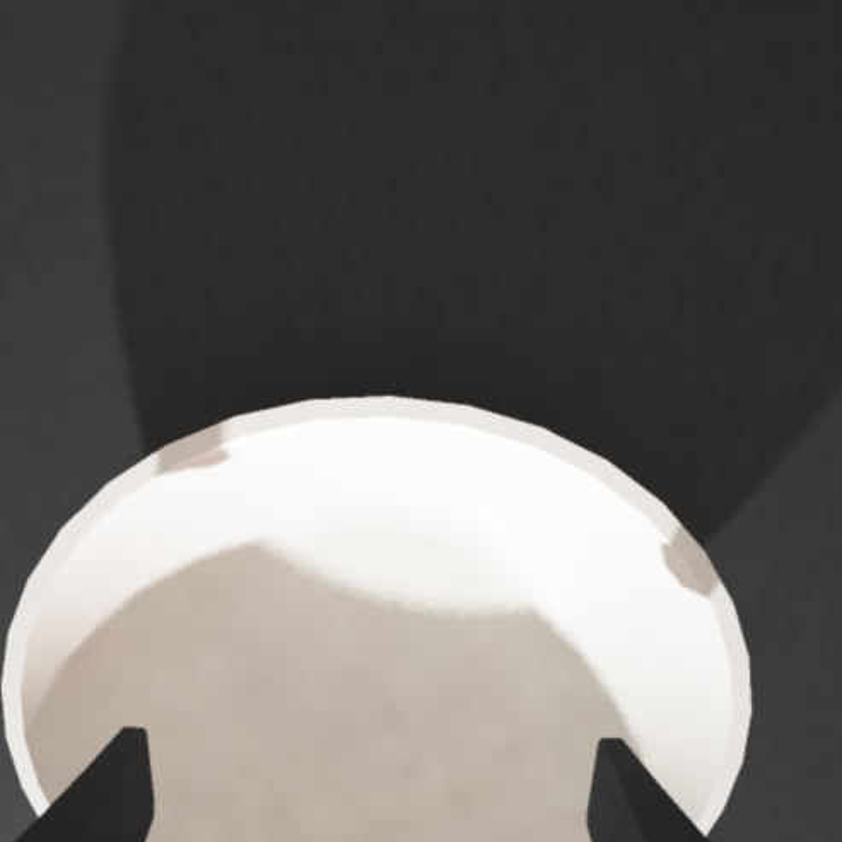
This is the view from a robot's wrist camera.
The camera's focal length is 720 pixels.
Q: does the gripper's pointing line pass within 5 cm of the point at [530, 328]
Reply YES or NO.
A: NO
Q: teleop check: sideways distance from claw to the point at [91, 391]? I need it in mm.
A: 53 mm to the left to line up with the point at [91, 391].
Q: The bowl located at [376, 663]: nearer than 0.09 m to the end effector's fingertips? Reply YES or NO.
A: YES
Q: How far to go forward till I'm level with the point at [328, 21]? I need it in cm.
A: Around 3.9 cm forward.
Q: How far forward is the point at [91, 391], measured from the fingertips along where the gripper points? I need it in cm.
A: 4.1 cm more.
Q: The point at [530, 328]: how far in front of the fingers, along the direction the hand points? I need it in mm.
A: About 41 mm, forward only.
